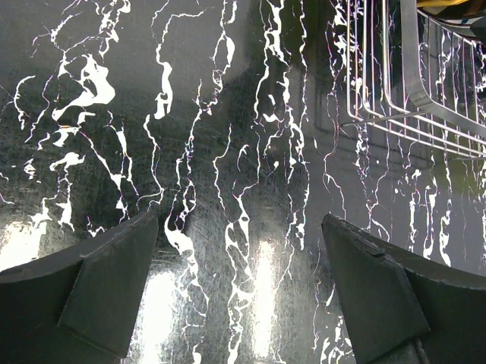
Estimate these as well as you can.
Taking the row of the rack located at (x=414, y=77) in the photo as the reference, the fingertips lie below it.
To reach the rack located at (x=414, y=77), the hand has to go right.
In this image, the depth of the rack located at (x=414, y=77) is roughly 238 mm.
